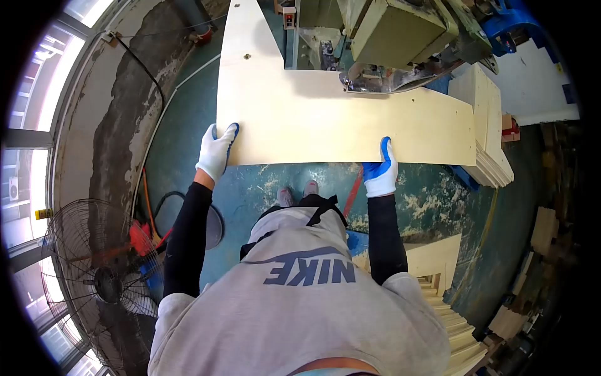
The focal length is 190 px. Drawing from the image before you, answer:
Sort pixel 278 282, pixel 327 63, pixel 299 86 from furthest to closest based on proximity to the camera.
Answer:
1. pixel 327 63
2. pixel 299 86
3. pixel 278 282

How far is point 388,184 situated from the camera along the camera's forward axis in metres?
0.403

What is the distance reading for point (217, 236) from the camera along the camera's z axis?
4.567 ft

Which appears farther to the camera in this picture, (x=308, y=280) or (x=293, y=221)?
(x=293, y=221)

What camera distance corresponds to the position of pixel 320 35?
0.528m

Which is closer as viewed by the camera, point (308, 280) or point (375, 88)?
point (308, 280)

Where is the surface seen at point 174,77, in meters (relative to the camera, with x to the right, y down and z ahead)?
(-1.107, -1.029, 1.242)

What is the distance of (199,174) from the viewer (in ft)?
1.164

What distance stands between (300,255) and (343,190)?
3.899 feet

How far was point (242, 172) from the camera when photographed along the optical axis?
4.547 ft

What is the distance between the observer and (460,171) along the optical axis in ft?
4.285

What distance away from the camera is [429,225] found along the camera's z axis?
148.8 cm

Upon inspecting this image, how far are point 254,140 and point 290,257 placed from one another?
0.256 m

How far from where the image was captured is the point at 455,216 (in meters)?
1.500

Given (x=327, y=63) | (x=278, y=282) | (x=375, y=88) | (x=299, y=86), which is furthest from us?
(x=327, y=63)

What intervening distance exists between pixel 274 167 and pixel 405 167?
3.554 feet

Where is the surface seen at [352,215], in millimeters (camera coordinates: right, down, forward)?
(419, 186, 1405)

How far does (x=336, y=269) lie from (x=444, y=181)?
5.856 ft

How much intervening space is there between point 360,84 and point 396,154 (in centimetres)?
19.1

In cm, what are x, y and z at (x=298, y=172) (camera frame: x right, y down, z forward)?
(1.4, -14.0, 140.9)

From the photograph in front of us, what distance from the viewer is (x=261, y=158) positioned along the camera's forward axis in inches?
16.48

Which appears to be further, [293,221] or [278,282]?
[293,221]

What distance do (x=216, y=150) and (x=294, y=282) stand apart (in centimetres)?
28.6
